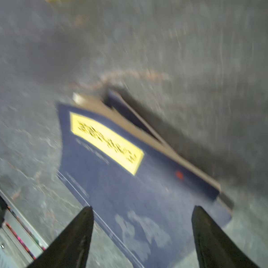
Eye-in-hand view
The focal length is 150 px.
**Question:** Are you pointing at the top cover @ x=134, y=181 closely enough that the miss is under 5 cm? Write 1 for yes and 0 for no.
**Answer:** 1

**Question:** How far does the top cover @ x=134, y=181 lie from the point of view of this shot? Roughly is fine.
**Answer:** approx. 17 cm

